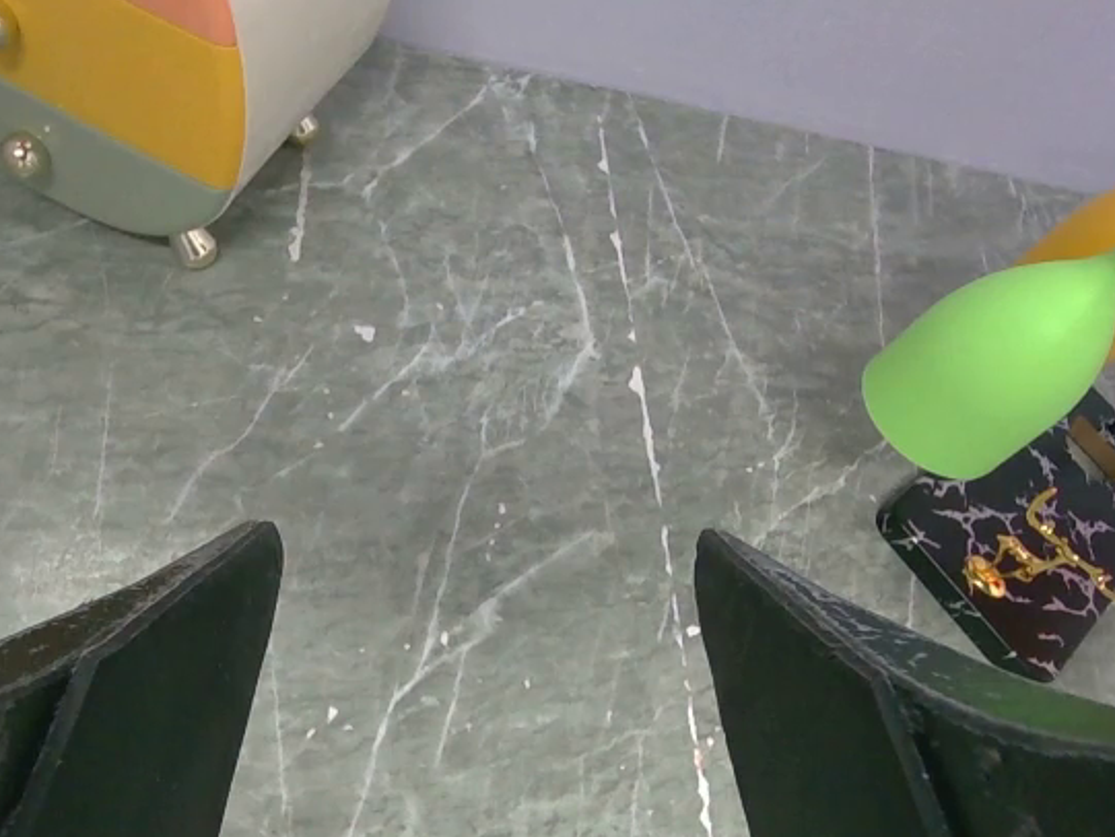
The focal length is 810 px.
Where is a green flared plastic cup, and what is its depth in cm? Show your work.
Pixel: (1000, 359)
Endpoints: (979, 279), (1073, 404)
Size in pixels = sqrt((1073 - 979)^2 + (404 - 279)^2) = 156 px
Real size ≈ 7.3 cm
Distance from the camera = focal length * real size / size in pixels = 810 * 7.3 / 156 = 37.9 cm
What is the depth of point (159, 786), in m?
0.103
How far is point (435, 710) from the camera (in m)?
0.400
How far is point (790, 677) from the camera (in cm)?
10.8
